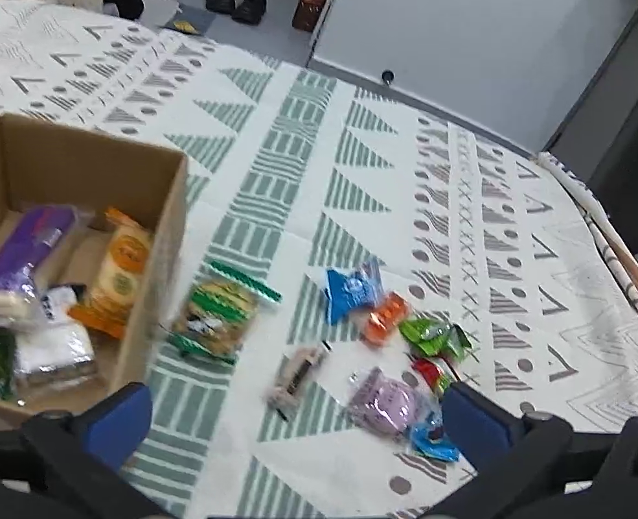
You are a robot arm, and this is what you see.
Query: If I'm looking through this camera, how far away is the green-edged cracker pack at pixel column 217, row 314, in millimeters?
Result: 328 millimeters.
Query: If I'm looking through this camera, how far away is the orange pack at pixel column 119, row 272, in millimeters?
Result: 301 millimeters.
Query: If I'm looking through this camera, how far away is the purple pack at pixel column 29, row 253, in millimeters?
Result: 269 millimeters.
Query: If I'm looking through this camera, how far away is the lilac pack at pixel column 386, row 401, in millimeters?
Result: 330 millimeters.
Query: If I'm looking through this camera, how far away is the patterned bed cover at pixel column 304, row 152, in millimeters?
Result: 530 millimeters.
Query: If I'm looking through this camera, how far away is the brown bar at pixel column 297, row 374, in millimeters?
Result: 324 millimeters.
